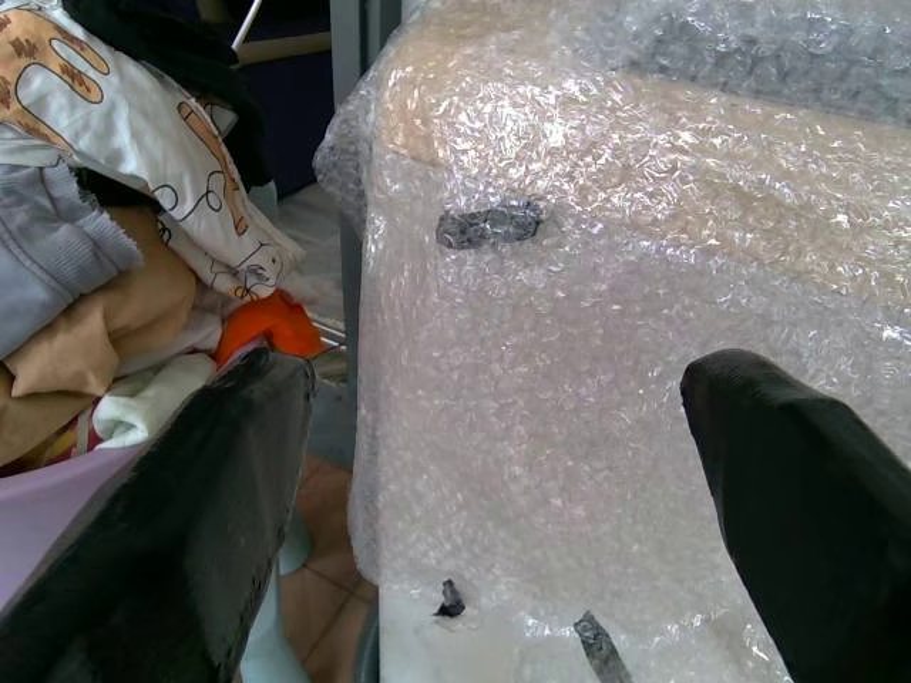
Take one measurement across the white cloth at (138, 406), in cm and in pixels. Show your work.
Actual span ~ 8.4 cm
Opposite edges: (98, 447), (189, 354)
Span in the image = sqrt((189 - 98)**2 + (447 - 354)**2) = 130 px
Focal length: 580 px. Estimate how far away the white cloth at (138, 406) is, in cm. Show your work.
Depth = focal length * actual span / span in the image = 580 * 8.4 / 130 = 37.5 cm
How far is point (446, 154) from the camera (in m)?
0.270
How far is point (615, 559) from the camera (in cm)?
28.8
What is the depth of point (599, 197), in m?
0.240
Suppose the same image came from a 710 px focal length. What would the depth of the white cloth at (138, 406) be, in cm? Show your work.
Depth = focal length * actual span / span in the image = 710 * 8.4 / 130 = 45.9 cm
